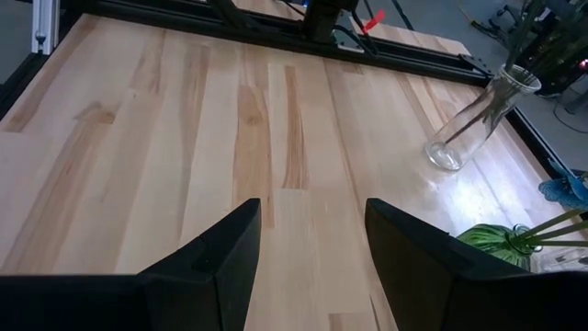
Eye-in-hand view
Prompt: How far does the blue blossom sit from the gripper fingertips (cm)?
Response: 16.3

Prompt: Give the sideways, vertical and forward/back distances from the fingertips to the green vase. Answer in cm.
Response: right: 17.9, down: 11.2, forward: 14.4

